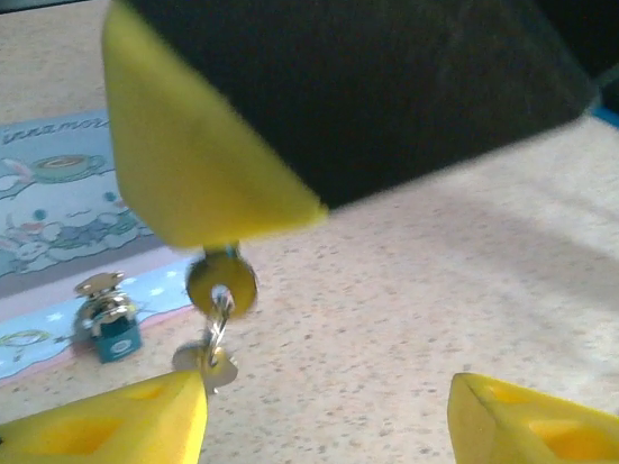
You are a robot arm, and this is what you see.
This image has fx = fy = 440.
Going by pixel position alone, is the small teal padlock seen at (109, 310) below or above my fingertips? above
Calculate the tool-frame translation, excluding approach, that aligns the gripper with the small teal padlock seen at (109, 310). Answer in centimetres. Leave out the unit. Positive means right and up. -11.5, -6.8
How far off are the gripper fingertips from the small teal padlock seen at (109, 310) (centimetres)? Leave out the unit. 17.9
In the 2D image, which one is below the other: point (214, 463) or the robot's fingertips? point (214, 463)
